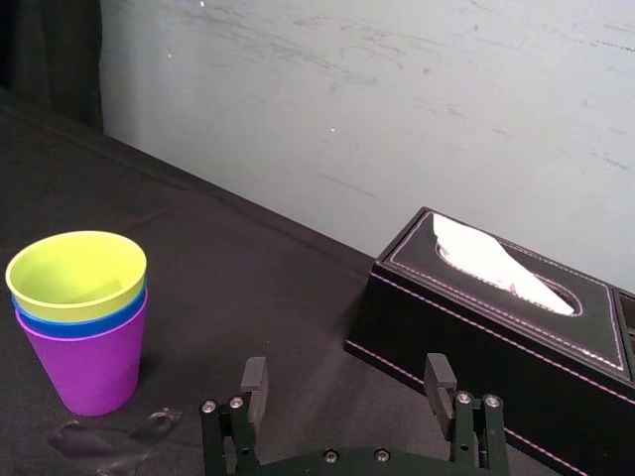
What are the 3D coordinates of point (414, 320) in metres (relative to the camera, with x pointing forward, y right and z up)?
(0.284, 0.067, -0.056)

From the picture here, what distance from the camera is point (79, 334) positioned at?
193 millimetres

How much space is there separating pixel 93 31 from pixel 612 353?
905mm

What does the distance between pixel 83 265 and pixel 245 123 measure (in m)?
0.605

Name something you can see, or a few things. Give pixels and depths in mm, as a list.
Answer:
- black tissue box (496,318): 255 mm
- purple cup (89,367): 209 mm

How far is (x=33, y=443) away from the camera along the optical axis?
22.4 cm

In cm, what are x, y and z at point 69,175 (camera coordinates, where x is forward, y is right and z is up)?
(47.4, -30.8, 8.5)

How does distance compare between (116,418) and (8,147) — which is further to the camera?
(8,147)

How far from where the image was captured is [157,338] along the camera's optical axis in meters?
0.303

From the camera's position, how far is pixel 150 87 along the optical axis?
0.865 meters

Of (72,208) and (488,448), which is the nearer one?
(488,448)

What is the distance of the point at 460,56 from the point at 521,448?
0.499 m

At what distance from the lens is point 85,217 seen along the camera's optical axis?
1.349 feet

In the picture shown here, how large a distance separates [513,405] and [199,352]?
232 mm

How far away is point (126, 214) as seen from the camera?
0.430 metres

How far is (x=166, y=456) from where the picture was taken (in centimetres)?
23.3

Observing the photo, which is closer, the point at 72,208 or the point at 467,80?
the point at 72,208

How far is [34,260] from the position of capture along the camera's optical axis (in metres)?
0.206
